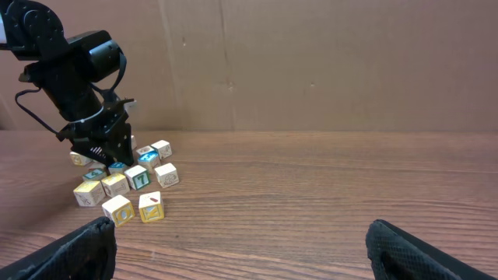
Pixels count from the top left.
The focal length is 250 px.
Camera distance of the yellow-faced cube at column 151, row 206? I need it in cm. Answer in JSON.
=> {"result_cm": 36.3}
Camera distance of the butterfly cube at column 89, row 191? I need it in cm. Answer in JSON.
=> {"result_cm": 40.5}
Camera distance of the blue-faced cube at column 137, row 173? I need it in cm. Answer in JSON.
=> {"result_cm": 44.1}
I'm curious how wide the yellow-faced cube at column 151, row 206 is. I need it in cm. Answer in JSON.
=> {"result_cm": 3.4}
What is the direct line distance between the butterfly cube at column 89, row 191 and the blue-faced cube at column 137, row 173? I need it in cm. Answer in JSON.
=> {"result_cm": 7.7}
